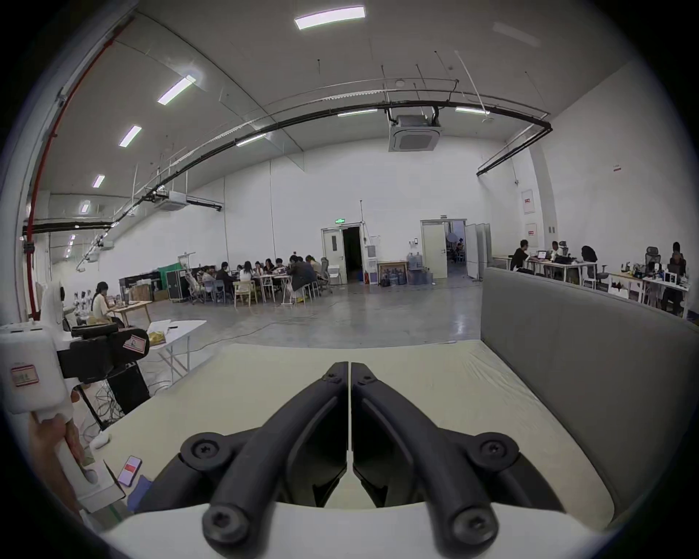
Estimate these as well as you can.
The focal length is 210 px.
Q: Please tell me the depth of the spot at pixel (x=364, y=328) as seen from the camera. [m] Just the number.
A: 3.146
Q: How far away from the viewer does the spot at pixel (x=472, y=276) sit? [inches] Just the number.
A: 249.2
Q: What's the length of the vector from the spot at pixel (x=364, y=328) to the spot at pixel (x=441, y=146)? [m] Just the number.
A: 7.315
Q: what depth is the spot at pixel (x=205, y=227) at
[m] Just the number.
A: 7.970
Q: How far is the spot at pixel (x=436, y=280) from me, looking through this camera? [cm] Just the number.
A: 661.8
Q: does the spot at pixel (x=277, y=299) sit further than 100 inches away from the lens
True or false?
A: true
